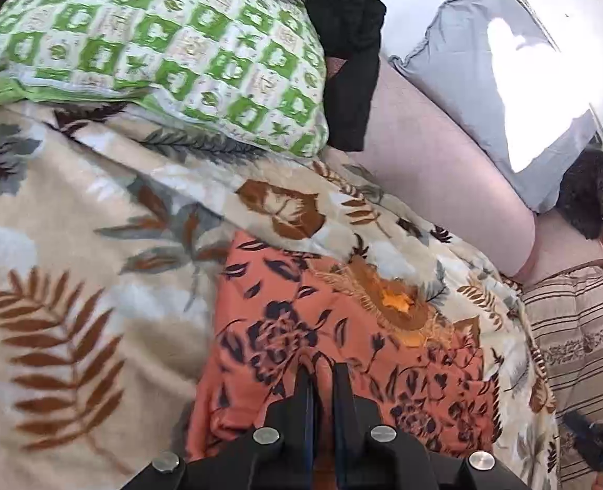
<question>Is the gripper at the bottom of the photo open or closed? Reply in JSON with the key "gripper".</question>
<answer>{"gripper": "closed"}</answer>
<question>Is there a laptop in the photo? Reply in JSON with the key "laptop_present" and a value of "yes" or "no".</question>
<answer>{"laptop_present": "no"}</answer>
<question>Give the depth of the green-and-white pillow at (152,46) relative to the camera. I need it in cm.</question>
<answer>25.9 cm</answer>
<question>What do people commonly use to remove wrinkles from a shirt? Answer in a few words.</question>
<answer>A clothes iron</answer>
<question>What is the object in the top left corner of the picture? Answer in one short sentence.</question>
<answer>It is a pillow with a green and white checked pattern.</answer>
